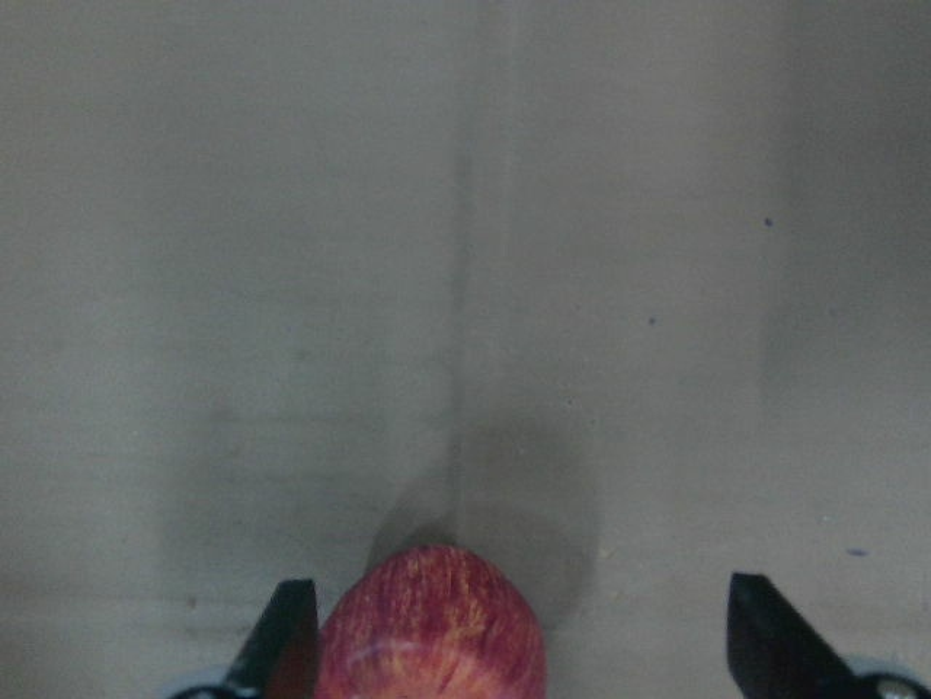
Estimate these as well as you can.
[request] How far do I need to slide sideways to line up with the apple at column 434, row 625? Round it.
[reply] Around 2 cm to the left.
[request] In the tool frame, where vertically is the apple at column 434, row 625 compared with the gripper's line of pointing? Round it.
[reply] 1 cm down in the tool frame.
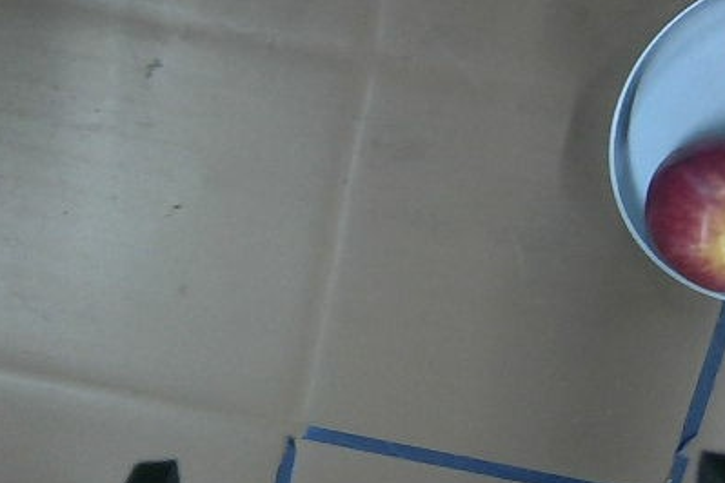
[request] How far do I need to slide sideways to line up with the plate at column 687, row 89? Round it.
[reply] Around 16 cm to the right.
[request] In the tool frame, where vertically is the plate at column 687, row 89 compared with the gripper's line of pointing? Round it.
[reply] 7 cm up in the tool frame.
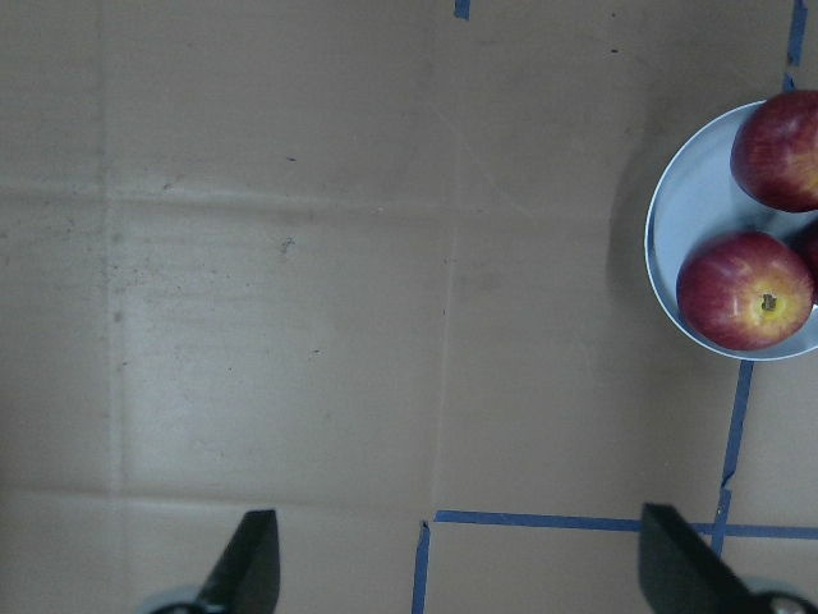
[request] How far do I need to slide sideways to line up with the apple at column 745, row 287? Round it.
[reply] Around 20 cm to the right.
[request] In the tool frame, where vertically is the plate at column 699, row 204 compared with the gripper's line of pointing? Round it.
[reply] 10 cm up in the tool frame.
